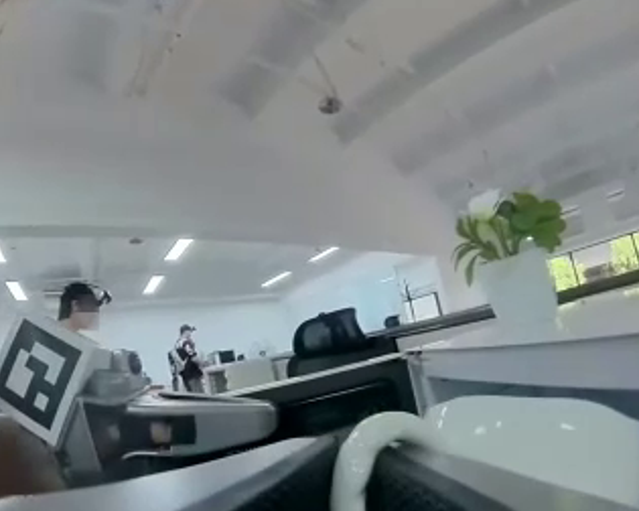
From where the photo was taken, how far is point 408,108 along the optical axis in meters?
3.638

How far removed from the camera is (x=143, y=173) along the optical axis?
2.516 meters

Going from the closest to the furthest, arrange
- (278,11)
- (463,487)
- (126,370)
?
(463,487) < (126,370) < (278,11)

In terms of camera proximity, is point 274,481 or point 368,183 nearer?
point 274,481

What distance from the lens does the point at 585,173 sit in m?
4.146

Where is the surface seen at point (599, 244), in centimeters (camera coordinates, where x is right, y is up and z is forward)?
(488.6, 33.3, 411.3)

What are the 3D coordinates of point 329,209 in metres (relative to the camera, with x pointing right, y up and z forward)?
(0.127, 0.599, 4.002)

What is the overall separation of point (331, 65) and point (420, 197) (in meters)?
2.955

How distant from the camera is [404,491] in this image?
0.072m

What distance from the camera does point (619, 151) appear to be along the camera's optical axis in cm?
349.9

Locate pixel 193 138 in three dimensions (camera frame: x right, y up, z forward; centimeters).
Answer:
(-124.8, 115.8, 291.7)

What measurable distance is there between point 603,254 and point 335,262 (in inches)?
191.18

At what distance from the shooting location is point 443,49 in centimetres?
285.8

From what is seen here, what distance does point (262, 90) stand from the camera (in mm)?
3139

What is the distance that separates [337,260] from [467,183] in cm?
269.6

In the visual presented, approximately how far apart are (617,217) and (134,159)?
671.7cm

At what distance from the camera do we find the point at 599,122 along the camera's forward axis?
3.219 m

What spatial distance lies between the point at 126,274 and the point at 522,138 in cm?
646.9

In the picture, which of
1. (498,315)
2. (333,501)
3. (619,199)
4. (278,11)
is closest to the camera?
(333,501)

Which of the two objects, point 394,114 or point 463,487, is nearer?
point 463,487

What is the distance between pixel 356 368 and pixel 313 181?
374.1 cm

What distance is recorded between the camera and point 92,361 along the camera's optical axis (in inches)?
6.62

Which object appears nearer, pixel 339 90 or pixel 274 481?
pixel 274 481
